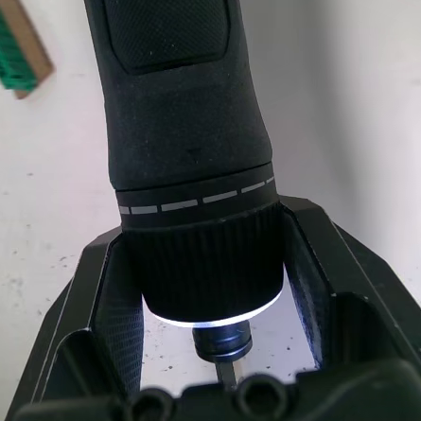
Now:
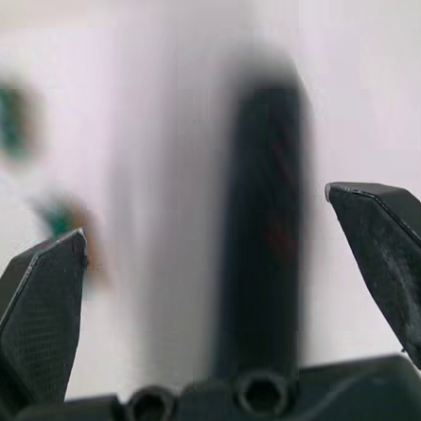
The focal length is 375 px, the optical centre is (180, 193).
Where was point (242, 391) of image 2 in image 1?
on the gripper
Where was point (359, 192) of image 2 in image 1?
on the gripper
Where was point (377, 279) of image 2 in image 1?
on the gripper
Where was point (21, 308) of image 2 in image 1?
on the gripper
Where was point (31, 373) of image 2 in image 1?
on the gripper
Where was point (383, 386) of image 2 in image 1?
on the gripper
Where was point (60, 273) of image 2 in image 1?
on the gripper
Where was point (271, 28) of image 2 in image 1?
out of view
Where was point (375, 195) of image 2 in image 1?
on the gripper
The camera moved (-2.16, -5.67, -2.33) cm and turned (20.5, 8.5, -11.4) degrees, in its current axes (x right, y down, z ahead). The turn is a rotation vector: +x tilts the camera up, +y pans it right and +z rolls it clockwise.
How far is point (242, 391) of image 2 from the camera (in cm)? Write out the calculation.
Match in image 1: it moves with the camera, so can't triangulate
Depth by eye: about 5.9 cm
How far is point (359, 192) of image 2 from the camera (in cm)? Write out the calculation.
Match in image 1: it moves with the camera, so can't triangulate
Depth by eye: about 8.8 cm
